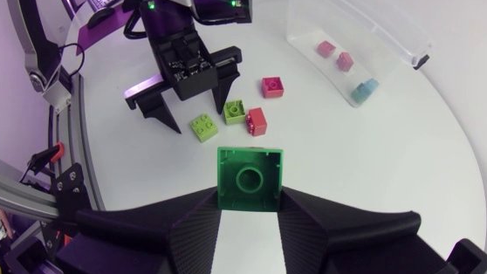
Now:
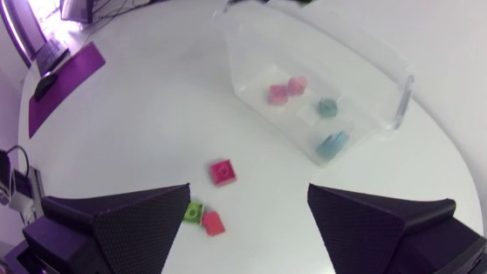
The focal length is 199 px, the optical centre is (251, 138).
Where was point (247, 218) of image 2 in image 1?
[286, 130]
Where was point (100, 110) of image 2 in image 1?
hidden
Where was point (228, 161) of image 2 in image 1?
[278, 78]
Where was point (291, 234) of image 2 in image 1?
[323, 153]
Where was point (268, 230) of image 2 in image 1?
[303, 144]
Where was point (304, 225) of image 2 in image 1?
[334, 149]
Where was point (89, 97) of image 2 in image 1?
hidden
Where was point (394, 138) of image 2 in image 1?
[416, 112]
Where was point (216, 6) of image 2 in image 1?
out of view
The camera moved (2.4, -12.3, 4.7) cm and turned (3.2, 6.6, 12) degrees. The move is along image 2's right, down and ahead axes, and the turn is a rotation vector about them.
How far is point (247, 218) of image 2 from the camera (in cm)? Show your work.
Match in image 1: (286, 130)
Lens distortion: too large to triangulate
Estimated depth ≈ 28.0 cm
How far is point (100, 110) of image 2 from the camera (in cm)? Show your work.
Match in image 1: hidden, so can't triangulate
Estimated depth ≈ 35.7 cm
